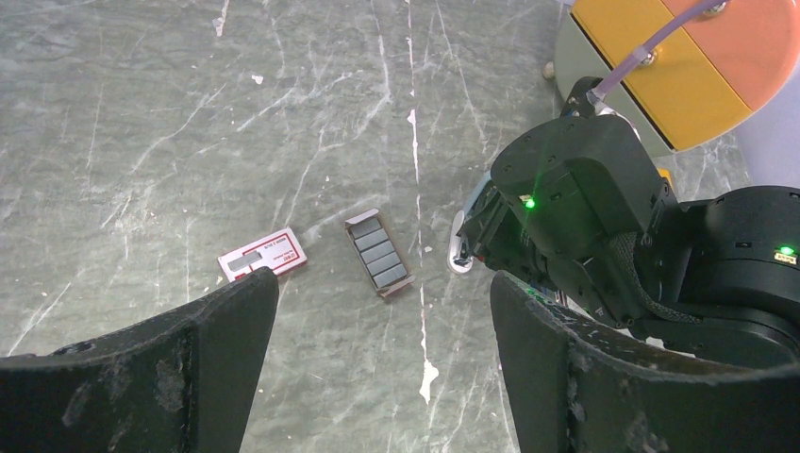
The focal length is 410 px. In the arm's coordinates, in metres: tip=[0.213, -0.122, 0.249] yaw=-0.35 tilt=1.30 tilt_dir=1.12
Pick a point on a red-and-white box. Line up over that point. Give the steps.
Red-and-white box: pixel (274, 252)
Going straight down, the gripper lands at: (299, 347)
Error right in the picture ≈ -0.032 m
Error up in the picture ≈ 0.080 m
Picture right, in the arm's axes = (cos(yaw), sin(yaw)) = (cos(-0.35), sin(-0.35)) = (0.939, -0.343)
Picture up, in the arm's axes = (-sin(yaw), cos(yaw)) = (0.343, 0.939)
Move = error right * picture right + error up * picture up = -0.032 * (0.939, -0.343) + 0.080 * (0.343, 0.939) = (-0.003, 0.086) m
Goal = tip + move = (0.213, -0.122) + (-0.003, 0.086) = (0.210, -0.036) m
Length of the move = sqrt((-0.003)^2 + 0.086^2) = 0.086 m
Lined up already (within 0.02 m)? 0.086 >= 0.02, so no
